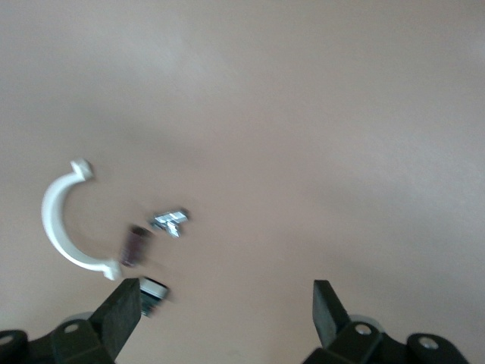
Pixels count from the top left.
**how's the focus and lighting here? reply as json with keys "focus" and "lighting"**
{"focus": "a bit soft", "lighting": "diffuse, with soft shadows"}

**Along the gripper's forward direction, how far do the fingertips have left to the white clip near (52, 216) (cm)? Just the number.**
31.4

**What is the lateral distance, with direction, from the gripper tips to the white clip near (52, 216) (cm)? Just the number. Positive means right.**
-30.7

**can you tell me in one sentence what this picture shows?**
a few small items, including a white c-shaped piece, a shiny silver piece and a dark brown piece, lie on a plain beige surface, with two black gripper fingers at the bottom edge.

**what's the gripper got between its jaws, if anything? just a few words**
nothing between the jaws

